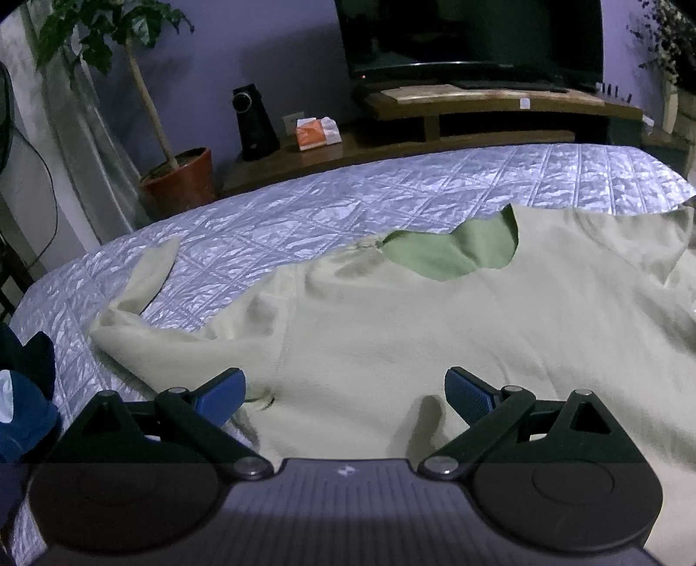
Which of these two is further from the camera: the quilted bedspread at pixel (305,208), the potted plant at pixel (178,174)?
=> The potted plant
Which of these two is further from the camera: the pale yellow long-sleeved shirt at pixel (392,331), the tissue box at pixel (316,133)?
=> The tissue box
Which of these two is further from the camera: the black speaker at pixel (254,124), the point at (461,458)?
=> The black speaker at pixel (254,124)
